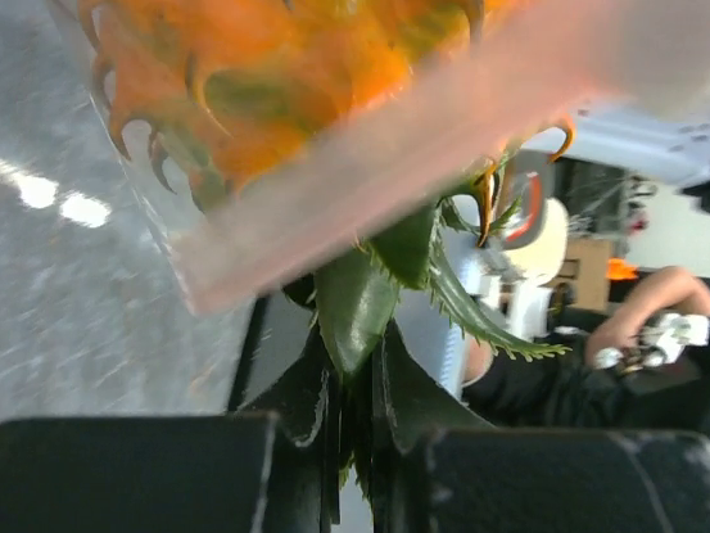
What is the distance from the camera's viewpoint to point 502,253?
0.968 meters

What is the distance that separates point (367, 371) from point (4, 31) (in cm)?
25.1

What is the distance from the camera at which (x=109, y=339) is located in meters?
0.300

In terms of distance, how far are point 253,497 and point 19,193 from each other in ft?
0.894

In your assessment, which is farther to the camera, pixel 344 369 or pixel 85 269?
pixel 85 269

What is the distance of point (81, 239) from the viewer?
0.278 meters

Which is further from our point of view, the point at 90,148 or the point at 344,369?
the point at 90,148

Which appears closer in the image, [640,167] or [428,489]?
[428,489]

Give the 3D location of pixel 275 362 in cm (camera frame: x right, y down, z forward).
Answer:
(-6.9, 8.3, 43.9)

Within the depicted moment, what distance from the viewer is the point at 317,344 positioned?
11.3 centimetres

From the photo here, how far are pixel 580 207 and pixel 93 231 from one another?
413.3 cm

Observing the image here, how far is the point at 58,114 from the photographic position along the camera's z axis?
10.22 inches

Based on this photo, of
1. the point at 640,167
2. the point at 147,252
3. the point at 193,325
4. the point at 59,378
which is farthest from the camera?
the point at 640,167

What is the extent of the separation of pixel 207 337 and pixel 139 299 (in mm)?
66

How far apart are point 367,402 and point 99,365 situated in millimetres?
257

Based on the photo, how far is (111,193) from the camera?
290mm

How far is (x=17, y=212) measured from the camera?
24.8cm

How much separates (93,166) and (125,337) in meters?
0.103

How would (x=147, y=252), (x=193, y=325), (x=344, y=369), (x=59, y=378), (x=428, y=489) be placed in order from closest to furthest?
(x=428, y=489)
(x=344, y=369)
(x=59, y=378)
(x=147, y=252)
(x=193, y=325)

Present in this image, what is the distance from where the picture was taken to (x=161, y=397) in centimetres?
33.7

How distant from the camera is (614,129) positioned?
0.407 m

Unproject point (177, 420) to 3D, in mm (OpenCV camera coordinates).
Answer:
(-13, 11, 36)

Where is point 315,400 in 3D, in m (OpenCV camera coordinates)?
(-0.007, 0.022, 0.085)
